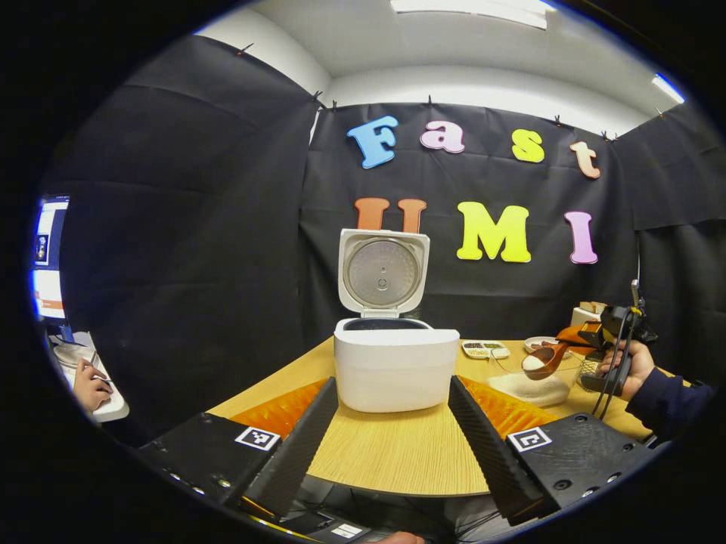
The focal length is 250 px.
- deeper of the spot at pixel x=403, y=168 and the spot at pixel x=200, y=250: the spot at pixel x=403, y=168
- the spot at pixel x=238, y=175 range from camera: 760mm
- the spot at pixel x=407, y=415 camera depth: 367mm
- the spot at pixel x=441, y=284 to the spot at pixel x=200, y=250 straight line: 932mm
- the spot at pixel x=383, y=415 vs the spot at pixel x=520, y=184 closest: the spot at pixel x=383, y=415
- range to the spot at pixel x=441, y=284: 953mm
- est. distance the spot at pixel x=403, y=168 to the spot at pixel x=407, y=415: 1052mm
